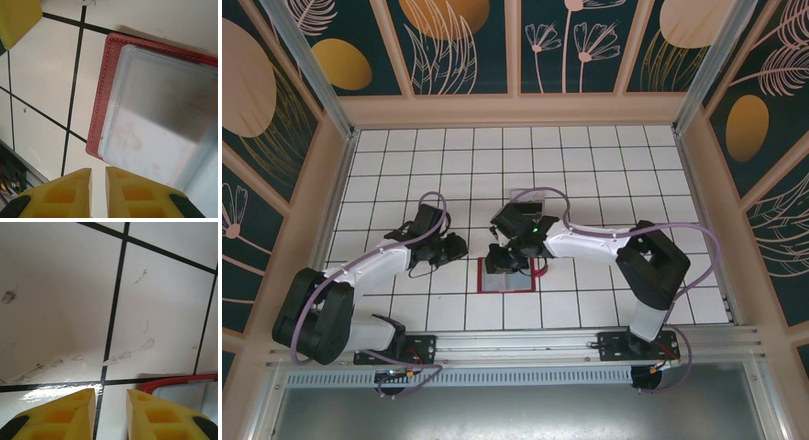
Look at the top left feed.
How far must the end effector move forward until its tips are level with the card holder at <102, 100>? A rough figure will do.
6 centimeters.
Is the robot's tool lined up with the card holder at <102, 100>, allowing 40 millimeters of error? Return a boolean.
True
